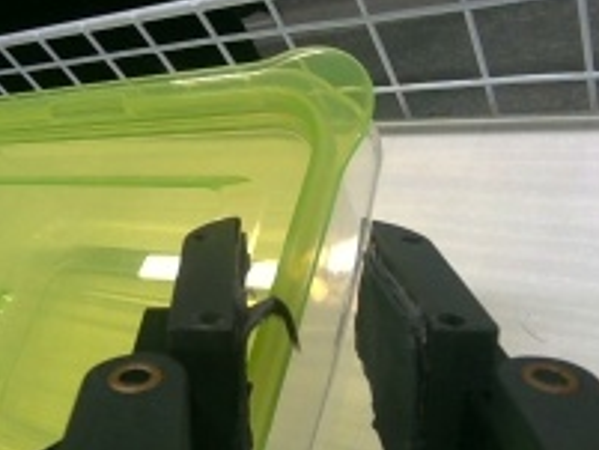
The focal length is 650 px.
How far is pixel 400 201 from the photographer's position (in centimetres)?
18.0

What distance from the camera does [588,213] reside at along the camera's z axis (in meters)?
0.155

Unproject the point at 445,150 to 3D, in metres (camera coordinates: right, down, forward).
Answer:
(0.040, -0.021, 0.184)

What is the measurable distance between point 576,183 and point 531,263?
0.025 meters

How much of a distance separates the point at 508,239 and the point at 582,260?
1.7 centimetres

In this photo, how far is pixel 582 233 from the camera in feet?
0.499

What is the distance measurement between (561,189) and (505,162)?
1.7cm

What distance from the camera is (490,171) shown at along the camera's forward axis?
0.174 metres

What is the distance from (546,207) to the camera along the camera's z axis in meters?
0.160

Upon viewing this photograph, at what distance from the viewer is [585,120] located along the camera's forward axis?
0.171 m

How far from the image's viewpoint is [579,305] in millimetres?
142

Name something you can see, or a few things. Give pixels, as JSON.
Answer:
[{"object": "lime-green plastic container", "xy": [64, 314]}]

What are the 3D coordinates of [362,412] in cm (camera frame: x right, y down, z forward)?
(1.4, 4.2, 14.4)

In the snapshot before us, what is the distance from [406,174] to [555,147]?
3.8 centimetres

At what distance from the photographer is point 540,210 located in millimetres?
160
